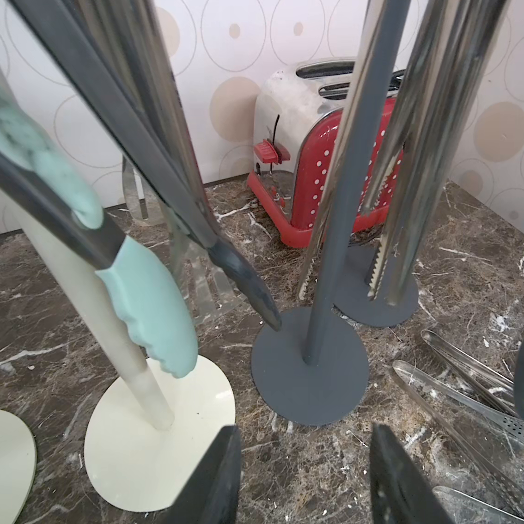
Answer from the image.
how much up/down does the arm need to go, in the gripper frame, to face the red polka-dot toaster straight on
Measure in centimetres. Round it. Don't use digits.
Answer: nine centimetres up
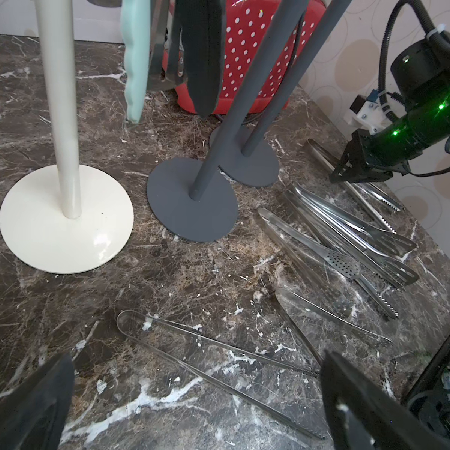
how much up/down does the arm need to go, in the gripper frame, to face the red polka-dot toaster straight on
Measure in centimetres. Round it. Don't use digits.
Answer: fourteen centimetres up
